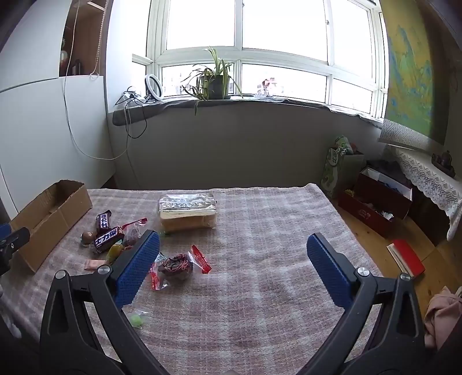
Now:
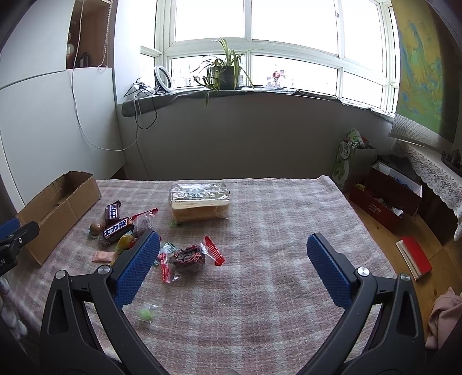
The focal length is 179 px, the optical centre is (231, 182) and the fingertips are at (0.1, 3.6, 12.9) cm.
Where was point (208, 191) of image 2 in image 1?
[195, 201]
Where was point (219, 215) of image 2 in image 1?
[206, 225]
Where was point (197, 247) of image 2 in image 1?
[185, 256]
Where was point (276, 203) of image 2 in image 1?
[263, 212]
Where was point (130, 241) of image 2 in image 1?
[121, 250]
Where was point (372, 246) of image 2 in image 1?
[359, 252]
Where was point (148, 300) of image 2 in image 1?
[139, 307]
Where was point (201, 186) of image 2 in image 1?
[188, 196]
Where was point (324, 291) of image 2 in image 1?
[310, 297]
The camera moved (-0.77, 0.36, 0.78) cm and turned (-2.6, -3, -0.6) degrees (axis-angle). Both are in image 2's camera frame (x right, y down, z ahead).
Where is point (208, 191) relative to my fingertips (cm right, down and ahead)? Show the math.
Match in image 1: (195, 201)
Lens distortion: small
Corrected for the turn = (195, 201) rotated by (2.6, 3, 0.6) degrees = (205, 192)
Shift in x = 205 - 208 = -3 px, too small to triangulate
Depth by eye ≈ 32.6 cm
Right of the camera ≈ -4.4 cm
Down from the camera ≈ 1.7 cm
Offset = (right, down, depth) - fingertips = (-4.4, 1.7, 32.6) - (0.1, 3.6, 12.9) = (-4.5, -1.9, 19.7) cm
Would closing now pinch that exact spot? no
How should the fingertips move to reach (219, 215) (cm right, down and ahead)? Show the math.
Match in image 1: (206, 225)
Lens distortion: small
Corrected for the turn = (206, 225) rotated by (2.6, 3, 0.6) degrees = (215, 216)
Shift in x = 215 - 219 = -4 px, too small to triangulate
Depth by eye ≈ 30.7 cm
Right of the camera ≈ -2.2 cm
Down from the camera ≈ 5.8 cm
Offset = (right, down, depth) - fingertips = (-2.2, 5.8, 30.7) - (0.1, 3.6, 12.9) = (-2.3, 2.2, 17.8) cm
Would closing now pinch that exact spot? no
